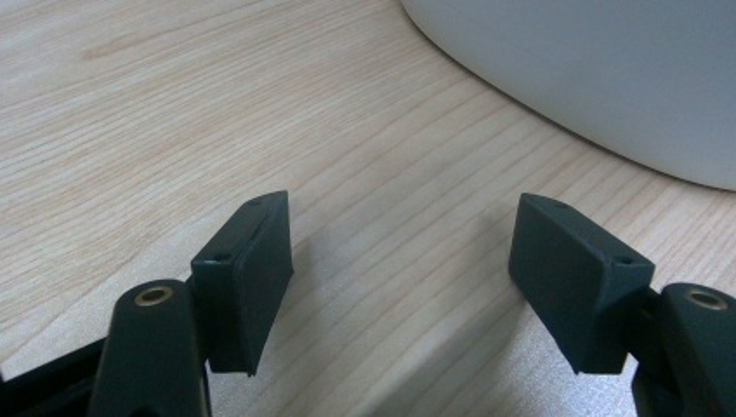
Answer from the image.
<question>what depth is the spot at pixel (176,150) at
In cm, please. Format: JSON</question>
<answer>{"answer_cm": 13.8}</answer>
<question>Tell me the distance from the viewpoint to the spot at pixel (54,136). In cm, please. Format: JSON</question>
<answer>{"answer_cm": 14.0}</answer>
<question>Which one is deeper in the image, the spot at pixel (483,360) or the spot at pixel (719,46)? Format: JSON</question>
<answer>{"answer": "spot at pixel (483,360)"}</answer>
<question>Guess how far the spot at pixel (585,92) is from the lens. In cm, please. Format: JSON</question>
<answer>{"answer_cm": 11.5}</answer>
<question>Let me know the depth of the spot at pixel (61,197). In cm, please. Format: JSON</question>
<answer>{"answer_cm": 12.8}</answer>
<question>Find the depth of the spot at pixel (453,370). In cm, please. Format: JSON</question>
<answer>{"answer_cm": 10.1}</answer>
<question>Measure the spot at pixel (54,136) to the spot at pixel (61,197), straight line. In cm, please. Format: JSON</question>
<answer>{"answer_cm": 2.9}</answer>
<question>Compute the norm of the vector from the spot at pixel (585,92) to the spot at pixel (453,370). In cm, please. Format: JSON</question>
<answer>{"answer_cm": 9.1}</answer>
